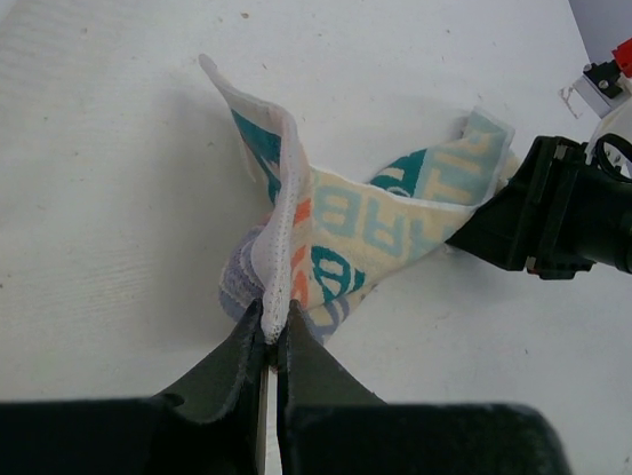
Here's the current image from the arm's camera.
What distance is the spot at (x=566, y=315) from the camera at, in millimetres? Roughly 468 millimetres
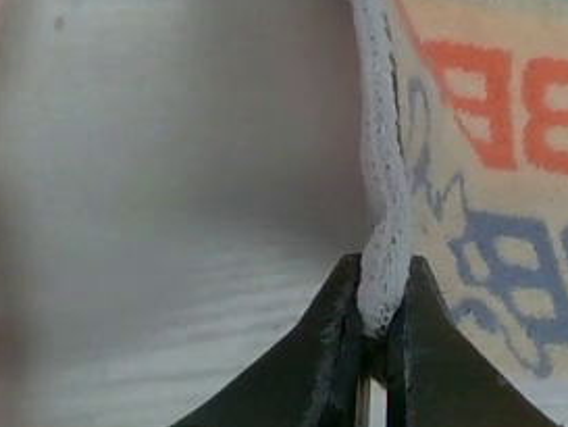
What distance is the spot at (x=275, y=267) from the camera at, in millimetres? Roughly 235 millimetres
